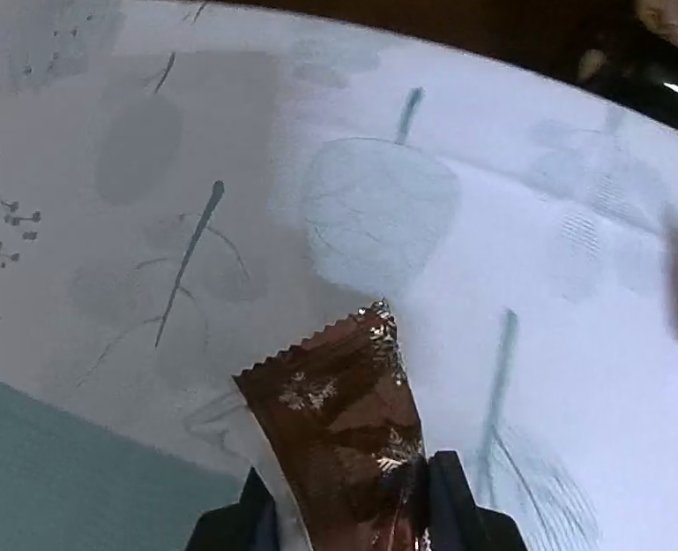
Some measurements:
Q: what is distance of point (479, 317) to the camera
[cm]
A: 17.7 centimeters.
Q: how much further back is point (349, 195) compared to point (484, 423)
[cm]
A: 2.7 centimeters.
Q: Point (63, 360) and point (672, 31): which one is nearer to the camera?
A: Point (63, 360).
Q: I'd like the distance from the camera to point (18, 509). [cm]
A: 15.2 centimeters.
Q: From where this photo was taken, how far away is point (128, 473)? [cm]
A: 15.8 centimeters.
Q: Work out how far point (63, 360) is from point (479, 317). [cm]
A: 14.4 centimeters.
